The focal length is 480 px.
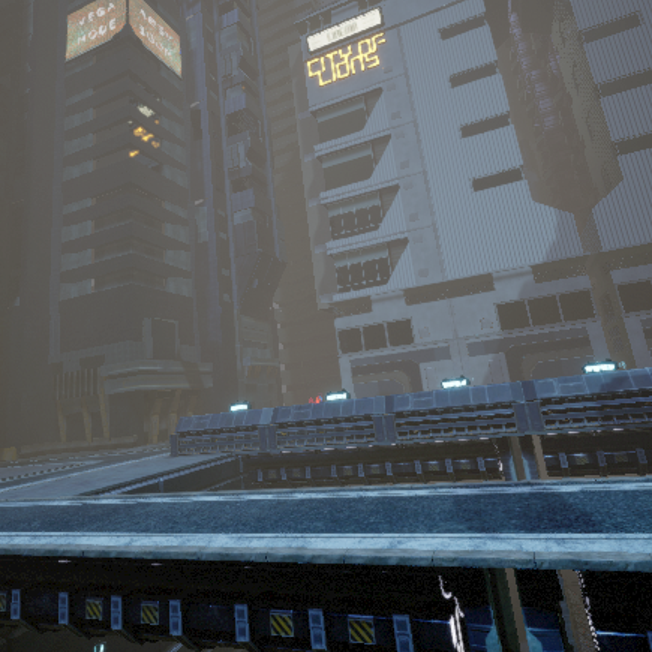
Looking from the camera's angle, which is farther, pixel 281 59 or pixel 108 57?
pixel 281 59

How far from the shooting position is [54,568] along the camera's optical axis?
974cm

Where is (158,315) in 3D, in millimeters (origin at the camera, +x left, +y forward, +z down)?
(15302, 42948, -1111)

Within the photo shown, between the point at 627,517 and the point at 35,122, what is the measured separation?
5337 centimetres

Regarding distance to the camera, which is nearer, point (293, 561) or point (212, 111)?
point (293, 561)

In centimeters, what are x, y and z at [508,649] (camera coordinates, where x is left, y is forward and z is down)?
(-320, 937, 565)

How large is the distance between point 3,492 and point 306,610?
53.3ft

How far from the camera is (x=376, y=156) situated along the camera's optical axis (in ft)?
170

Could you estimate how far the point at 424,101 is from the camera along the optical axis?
164 ft

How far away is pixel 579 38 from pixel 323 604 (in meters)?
56.2

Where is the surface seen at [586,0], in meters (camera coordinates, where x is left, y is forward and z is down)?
(-25.41, 44.74, -31.85)

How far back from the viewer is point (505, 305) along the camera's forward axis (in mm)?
45577

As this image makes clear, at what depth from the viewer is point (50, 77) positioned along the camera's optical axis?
4550 cm

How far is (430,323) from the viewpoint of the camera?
47694mm

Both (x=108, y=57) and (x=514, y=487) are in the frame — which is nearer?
(x=514, y=487)

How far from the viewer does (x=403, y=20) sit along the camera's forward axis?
2030 inches

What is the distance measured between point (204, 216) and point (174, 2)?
27420 millimetres

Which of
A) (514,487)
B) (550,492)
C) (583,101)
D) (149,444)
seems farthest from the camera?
(583,101)

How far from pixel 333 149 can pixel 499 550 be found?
171 feet

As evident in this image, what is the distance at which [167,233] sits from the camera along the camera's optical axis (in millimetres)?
45733

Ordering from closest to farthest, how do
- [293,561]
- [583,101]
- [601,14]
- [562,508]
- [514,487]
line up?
1. [293,561]
2. [562,508]
3. [514,487]
4. [601,14]
5. [583,101]

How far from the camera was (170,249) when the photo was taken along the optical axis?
45812mm

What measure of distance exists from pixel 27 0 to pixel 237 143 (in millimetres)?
26290
